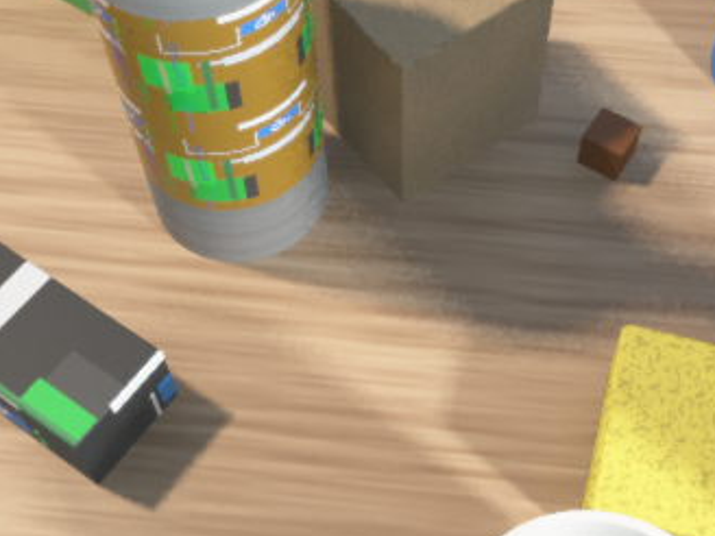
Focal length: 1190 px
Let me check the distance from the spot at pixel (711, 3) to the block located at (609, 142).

The distance is about 12.0 cm.

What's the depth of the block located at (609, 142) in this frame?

That's 50.8 cm.

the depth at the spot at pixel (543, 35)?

48.8 cm.

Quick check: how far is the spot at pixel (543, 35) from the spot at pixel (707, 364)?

approx 15.2 cm

